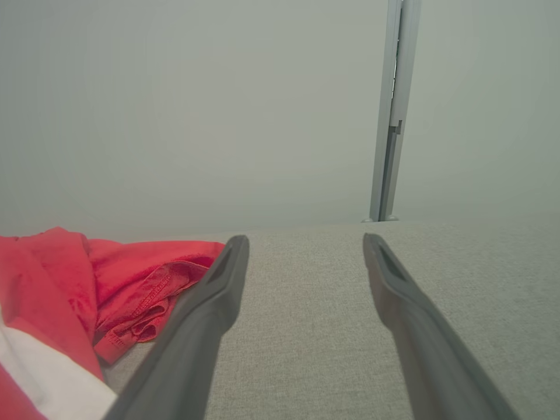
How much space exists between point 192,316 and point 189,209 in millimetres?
689

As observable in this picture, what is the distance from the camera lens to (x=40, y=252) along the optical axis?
266 millimetres

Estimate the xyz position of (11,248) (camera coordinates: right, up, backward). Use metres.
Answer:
(-0.217, -0.031, -0.247)

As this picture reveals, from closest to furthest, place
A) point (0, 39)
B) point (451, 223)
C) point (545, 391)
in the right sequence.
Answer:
1. point (545, 391)
2. point (451, 223)
3. point (0, 39)

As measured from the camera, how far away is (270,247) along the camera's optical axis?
412 millimetres

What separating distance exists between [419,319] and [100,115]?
738 millimetres

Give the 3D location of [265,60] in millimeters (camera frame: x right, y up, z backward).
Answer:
(-32, 319, -611)

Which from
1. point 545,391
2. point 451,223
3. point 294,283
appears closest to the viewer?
point 545,391

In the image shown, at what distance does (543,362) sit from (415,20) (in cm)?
67.5

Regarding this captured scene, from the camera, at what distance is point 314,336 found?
25.6 cm

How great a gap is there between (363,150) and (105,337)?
2.044 feet

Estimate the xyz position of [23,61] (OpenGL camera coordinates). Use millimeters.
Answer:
(-505, 293, -584)

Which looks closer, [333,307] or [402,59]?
[333,307]

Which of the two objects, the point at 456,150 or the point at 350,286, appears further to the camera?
the point at 456,150

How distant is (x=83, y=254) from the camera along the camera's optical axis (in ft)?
0.923

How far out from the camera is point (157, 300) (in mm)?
275

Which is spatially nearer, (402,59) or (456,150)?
(402,59)

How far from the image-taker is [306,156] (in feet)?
2.286

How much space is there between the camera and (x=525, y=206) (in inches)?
30.53

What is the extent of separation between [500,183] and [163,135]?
34.88 inches

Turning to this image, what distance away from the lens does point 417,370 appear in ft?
0.198

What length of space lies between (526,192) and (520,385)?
798mm

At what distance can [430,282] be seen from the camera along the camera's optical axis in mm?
309
